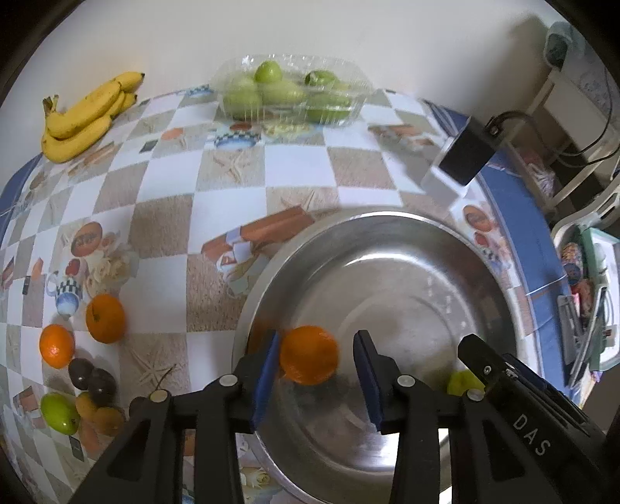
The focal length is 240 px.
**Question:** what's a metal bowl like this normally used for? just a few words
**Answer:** holding or mixing food

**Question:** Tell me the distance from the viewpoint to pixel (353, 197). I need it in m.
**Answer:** The depth is 0.214 metres.

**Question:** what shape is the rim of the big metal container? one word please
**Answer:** round

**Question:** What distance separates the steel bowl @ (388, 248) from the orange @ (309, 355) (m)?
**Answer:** It comes to 0.110 metres.

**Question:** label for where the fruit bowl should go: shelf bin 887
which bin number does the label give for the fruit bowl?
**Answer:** the label says the fruit bowl goes in shelf bin 887.

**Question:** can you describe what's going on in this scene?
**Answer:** a black gripper is reaching over a metal bowl on a table with a checkered, starfish-patterned cloth, and there's an orange fruit between its fingers. more fruit sits around the table, including bananas at the back left and a clear plastic container of green fruit near the wall. some cluttered items and a cable are off to the right.

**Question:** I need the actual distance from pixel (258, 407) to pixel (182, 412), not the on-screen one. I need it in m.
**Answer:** That's roughly 0.028 metres.

